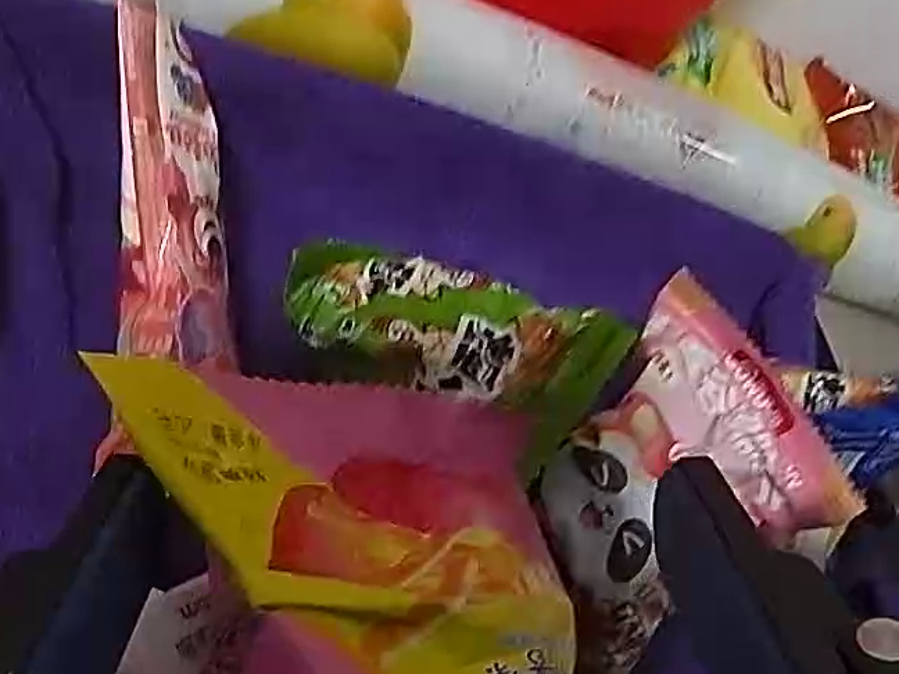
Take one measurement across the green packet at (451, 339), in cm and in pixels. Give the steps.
True size ≈ 7.7 cm
Edges: (290, 263), (592, 406)
Size in the image = √((592 - 290)² + (406 - 263)²) = 334 px
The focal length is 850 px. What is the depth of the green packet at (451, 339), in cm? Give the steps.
Distance from the camera = focal length × true size / size in the image = 850 × 7.7 / 334 = 19.6 cm
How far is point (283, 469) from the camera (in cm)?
12.3
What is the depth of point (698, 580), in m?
0.094
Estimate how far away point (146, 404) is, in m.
0.120
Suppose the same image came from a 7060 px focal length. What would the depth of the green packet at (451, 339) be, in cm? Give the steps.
Distance from the camera = focal length × true size / size in the image = 7060 × 7.7 / 334 = 162.8 cm
